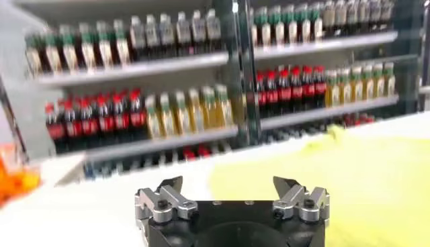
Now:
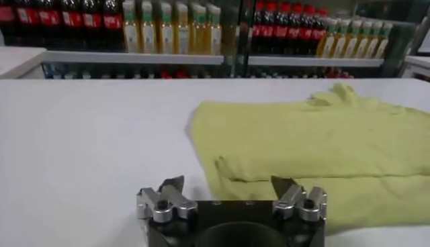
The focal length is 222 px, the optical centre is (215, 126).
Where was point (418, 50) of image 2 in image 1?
out of view
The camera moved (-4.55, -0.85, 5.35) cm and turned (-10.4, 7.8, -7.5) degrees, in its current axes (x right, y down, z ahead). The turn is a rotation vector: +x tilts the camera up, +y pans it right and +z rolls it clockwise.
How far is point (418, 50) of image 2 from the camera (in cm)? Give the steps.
Same point in image 1: out of view, so can't triangulate
Estimated depth ≈ 210.0 cm
